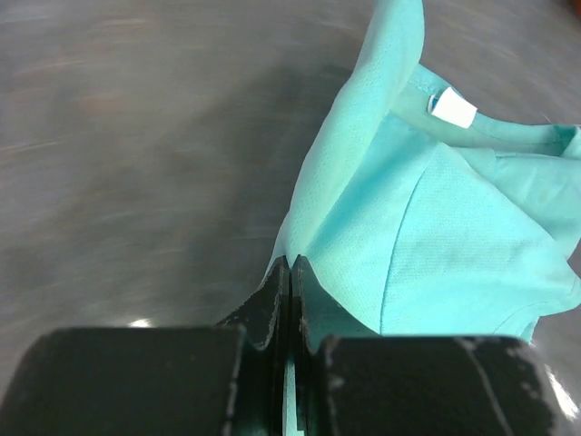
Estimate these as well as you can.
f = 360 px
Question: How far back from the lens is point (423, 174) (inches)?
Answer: 8

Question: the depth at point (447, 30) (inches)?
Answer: 9

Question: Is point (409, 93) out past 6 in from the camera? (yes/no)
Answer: Yes

